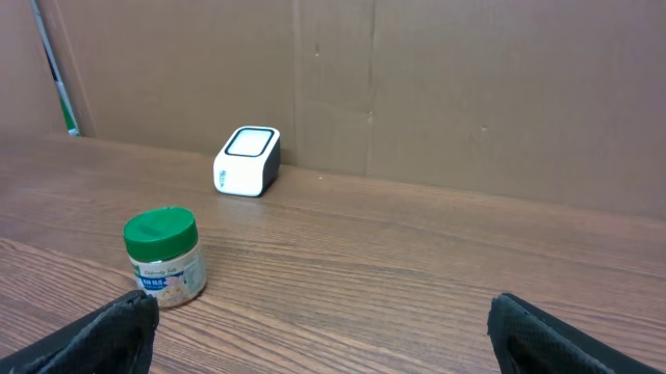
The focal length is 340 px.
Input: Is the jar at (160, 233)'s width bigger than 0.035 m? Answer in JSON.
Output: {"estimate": true}
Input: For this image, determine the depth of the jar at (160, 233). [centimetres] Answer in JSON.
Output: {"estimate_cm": 31.7}
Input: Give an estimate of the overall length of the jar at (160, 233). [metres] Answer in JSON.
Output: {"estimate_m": 0.099}
